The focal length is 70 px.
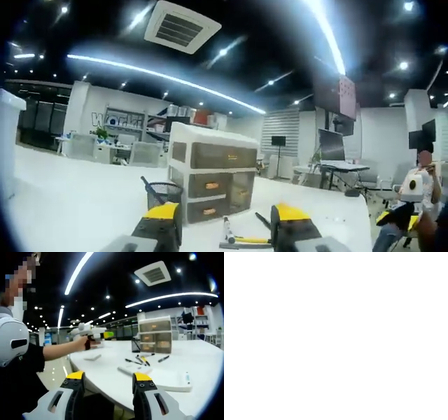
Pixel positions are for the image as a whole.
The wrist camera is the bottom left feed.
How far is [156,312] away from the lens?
4.46m

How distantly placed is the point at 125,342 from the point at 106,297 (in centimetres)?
297.0

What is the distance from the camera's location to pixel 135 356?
430mm

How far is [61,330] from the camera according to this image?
5.23 m

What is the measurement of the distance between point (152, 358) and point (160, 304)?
5.12 metres

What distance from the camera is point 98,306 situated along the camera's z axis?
424.8 cm

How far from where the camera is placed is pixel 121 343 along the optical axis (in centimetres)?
112.5

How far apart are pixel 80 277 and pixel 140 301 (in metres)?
3.26

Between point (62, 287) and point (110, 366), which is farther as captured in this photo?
point (62, 287)

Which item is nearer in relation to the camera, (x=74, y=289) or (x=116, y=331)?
(x=74, y=289)

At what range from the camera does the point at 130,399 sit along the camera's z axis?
121 mm

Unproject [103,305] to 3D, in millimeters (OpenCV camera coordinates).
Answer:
(-423, -2025, 4185)

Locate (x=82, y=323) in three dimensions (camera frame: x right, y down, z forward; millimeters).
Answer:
(-150, -84, 391)

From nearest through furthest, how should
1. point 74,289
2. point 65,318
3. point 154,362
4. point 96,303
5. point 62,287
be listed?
point 154,362 → point 62,287 → point 74,289 → point 96,303 → point 65,318

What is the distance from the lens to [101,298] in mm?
3411

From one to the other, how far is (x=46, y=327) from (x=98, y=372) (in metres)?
6.95

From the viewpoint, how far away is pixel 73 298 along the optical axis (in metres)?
2.86

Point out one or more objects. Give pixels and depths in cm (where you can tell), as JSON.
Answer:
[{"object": "pens", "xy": [142, 359], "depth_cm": 35.9}, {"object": "cup", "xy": [136, 345], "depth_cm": 51.7}, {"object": "desk", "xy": [210, 364]}, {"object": "flat white block", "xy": [132, 369], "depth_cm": 24.9}]
